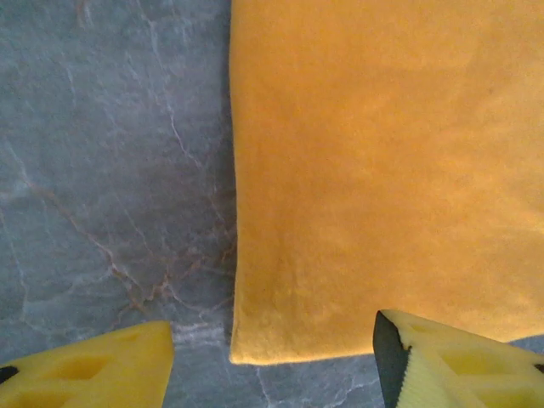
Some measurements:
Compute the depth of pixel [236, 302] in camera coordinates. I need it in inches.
4.7 in

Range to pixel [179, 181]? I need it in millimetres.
111 mm

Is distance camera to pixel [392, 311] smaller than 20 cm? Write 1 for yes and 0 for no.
1

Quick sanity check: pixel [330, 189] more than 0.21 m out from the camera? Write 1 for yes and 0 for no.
0

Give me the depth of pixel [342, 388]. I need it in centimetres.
14.0 cm

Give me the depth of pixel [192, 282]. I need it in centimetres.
11.7 cm

